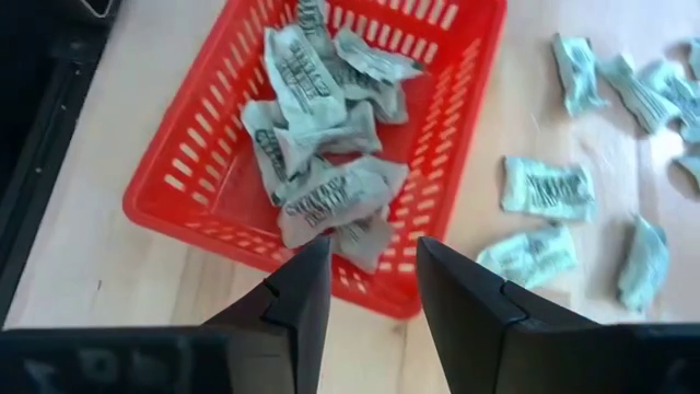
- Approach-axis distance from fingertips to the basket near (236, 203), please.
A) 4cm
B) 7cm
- B
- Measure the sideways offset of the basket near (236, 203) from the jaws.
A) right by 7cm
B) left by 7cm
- B
